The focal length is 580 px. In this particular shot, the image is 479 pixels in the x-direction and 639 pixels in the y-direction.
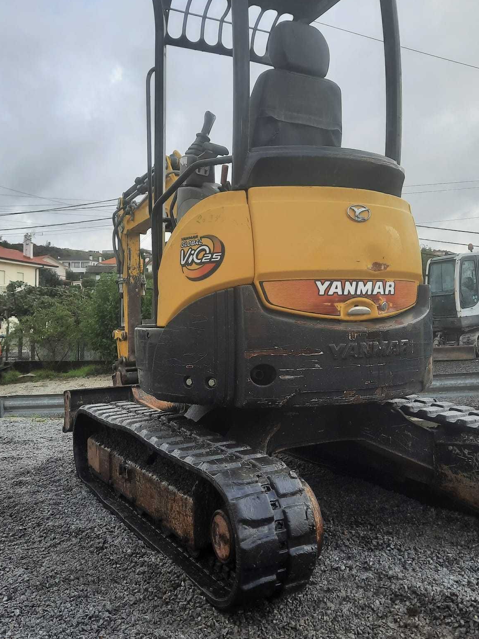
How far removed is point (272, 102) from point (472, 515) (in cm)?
252

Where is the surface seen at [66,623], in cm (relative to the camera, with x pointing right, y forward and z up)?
(-70, 244, -122)

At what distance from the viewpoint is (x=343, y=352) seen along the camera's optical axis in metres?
2.69

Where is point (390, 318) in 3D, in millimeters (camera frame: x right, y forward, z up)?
(747, 2867, 7)

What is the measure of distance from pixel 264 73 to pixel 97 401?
354cm

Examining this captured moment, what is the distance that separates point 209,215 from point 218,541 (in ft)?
4.74

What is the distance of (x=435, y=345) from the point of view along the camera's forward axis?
46.3ft

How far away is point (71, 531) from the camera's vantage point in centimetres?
346

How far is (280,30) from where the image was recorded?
3.03m

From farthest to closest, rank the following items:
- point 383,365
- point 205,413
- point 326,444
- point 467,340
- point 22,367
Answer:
1. point 22,367
2. point 467,340
3. point 326,444
4. point 205,413
5. point 383,365

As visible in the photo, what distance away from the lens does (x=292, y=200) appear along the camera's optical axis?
2688mm

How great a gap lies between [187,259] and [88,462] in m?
2.14

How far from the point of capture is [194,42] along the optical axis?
11.7 feet

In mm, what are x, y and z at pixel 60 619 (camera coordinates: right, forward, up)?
(-728, 2472, -1221)

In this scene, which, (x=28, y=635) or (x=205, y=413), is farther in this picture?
(x=205, y=413)

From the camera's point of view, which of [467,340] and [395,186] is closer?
[395,186]

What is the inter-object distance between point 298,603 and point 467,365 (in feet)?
35.9

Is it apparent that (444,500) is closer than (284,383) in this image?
No

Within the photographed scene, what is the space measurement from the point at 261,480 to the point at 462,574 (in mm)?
1056

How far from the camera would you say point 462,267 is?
1541 cm

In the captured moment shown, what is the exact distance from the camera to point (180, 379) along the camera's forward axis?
2.87 meters

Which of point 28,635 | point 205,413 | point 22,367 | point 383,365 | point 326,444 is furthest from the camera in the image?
point 22,367

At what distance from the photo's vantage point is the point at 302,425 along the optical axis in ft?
10.5
